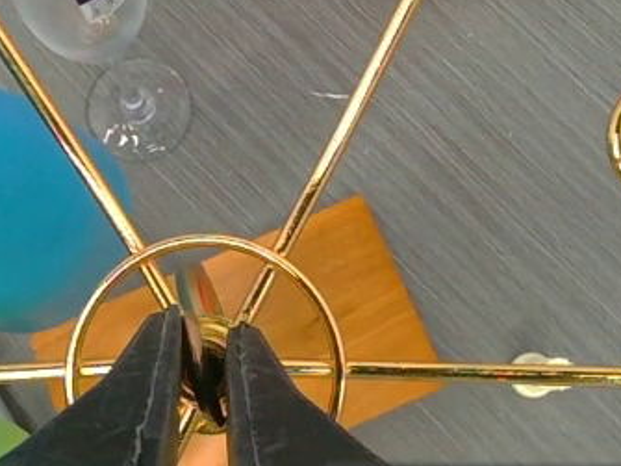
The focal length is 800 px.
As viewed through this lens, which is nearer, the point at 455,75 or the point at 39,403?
the point at 39,403

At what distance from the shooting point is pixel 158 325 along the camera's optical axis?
13.5cm

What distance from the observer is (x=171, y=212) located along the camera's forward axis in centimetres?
49.2

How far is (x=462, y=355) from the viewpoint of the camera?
1.589ft

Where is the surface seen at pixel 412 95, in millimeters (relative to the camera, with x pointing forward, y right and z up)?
(513, 62, 86)

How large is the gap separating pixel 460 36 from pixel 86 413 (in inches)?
18.43

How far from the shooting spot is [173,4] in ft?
1.700

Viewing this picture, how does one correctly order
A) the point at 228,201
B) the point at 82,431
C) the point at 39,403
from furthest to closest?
1. the point at 228,201
2. the point at 39,403
3. the point at 82,431

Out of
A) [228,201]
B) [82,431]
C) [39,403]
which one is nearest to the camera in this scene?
[82,431]

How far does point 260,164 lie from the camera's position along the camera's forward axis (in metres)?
0.501

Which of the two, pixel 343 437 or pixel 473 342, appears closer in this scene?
pixel 343 437

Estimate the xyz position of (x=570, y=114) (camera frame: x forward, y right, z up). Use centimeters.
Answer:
(51.5, 15.8, 7.3)

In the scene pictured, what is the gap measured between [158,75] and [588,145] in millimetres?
270

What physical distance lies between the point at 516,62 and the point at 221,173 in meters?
0.197

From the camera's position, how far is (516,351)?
0.486 metres

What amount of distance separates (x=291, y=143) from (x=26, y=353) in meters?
0.208

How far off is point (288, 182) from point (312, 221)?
0.037 meters

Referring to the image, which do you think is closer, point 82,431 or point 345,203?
point 82,431

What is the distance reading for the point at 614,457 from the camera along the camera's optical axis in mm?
477

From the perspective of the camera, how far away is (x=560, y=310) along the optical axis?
19.37 inches

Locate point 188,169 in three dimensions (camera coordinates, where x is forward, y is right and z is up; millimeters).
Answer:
(498, -78, 39)

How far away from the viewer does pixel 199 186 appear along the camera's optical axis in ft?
1.629

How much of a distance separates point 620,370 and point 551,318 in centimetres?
5.3
